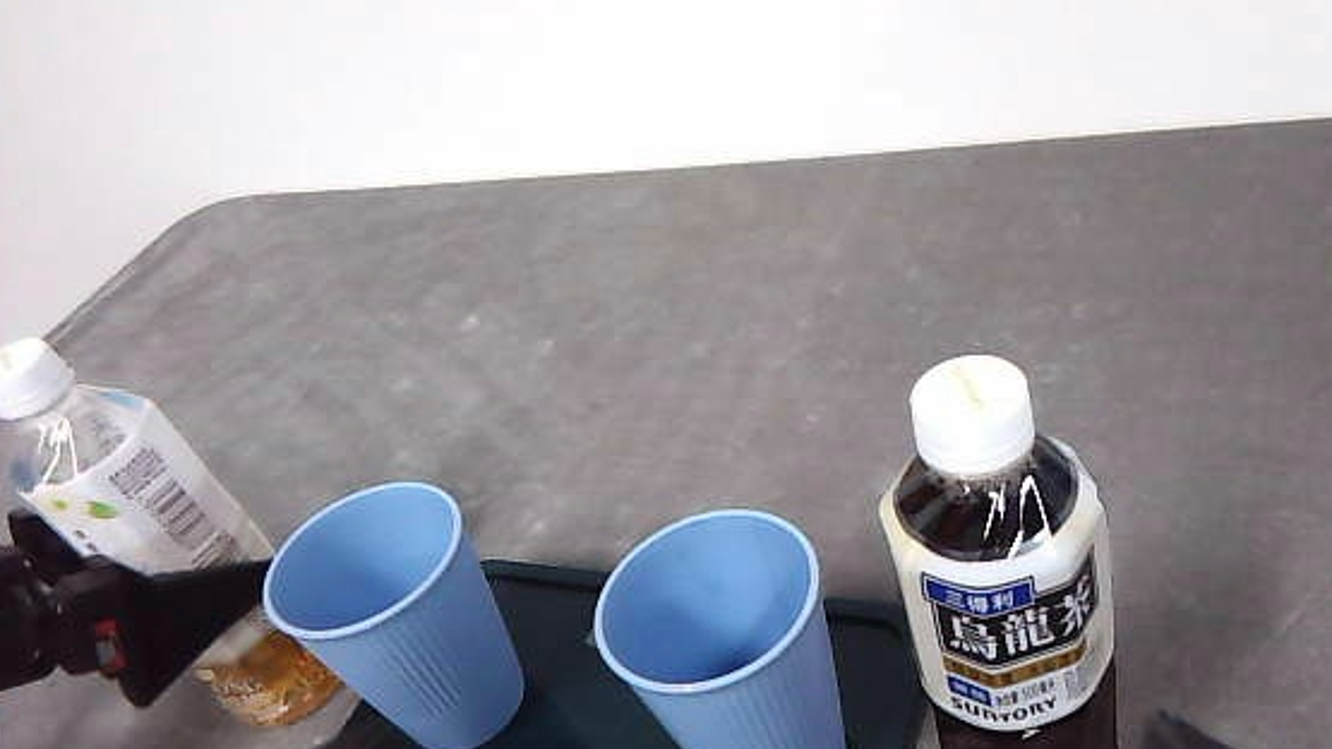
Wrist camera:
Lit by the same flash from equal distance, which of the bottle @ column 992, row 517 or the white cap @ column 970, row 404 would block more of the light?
the bottle
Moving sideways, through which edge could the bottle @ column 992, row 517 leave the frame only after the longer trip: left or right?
left
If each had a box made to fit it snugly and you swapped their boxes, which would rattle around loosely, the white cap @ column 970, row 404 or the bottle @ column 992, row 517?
the white cap
